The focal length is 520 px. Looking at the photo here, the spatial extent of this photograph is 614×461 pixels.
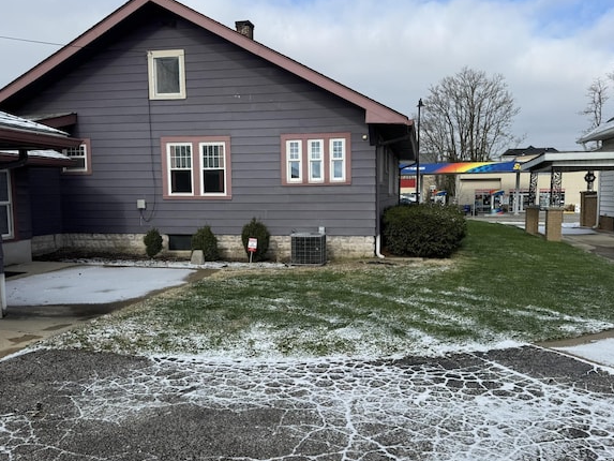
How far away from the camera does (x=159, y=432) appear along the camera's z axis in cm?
375

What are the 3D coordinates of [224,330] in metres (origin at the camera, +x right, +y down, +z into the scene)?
(-1.01, 1.22, 6.36)

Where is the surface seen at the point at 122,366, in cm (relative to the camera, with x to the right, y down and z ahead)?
(-182, 134, 518)

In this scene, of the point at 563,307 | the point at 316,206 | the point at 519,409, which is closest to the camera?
the point at 519,409

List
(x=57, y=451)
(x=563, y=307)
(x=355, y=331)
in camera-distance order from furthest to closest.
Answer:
(x=563, y=307) → (x=355, y=331) → (x=57, y=451)

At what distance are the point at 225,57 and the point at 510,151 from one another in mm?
57190

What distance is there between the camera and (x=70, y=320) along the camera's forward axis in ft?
22.7

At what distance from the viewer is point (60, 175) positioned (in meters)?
13.5

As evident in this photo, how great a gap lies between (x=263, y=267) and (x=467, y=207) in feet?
112

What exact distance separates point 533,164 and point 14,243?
15965 mm

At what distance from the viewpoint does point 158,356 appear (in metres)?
5.46

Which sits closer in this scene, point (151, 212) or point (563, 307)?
point (563, 307)

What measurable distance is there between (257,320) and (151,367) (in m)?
1.91

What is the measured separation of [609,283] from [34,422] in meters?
9.44

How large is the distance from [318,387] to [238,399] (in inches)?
28.6

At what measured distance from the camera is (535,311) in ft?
24.0

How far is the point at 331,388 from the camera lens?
459 centimetres

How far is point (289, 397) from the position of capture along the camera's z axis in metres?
4.40

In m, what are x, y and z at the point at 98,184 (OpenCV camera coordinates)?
(-5.34, -1.16, 13.43)

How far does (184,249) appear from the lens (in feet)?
43.6

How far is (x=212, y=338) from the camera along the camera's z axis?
606cm

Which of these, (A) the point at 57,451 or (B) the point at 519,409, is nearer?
(A) the point at 57,451

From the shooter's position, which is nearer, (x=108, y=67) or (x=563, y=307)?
(x=563, y=307)
